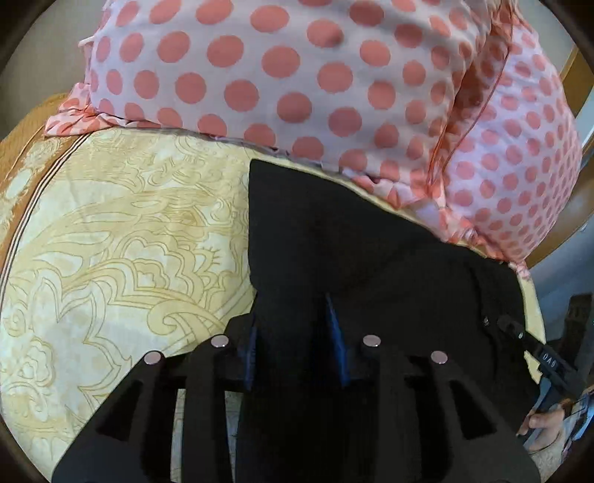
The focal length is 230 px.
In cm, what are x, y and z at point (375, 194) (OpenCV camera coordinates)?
(7.9, -4.8, 21.6)

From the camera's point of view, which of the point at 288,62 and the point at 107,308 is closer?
the point at 107,308

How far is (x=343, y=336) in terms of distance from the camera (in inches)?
3.21

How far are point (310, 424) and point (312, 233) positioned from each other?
9.6 cm

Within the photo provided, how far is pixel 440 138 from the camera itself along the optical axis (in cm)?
21.2

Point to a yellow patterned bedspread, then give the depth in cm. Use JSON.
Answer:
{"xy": [123, 237], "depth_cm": 10.9}

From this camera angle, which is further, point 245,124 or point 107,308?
point 245,124

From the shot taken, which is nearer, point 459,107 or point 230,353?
point 230,353

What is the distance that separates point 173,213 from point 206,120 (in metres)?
0.091

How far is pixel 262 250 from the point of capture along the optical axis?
0.386 feet

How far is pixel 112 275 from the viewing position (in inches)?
3.79

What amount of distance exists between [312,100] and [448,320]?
199 mm

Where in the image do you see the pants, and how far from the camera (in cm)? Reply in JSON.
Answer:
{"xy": [396, 272], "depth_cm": 13.5}

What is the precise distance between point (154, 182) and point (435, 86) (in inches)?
10.50

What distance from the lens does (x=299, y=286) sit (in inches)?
4.17

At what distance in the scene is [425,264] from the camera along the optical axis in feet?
0.483

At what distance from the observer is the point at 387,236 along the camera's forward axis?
0.474ft

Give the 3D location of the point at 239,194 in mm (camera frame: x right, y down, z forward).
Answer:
(-41, -35, 159)

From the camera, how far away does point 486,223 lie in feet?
0.843
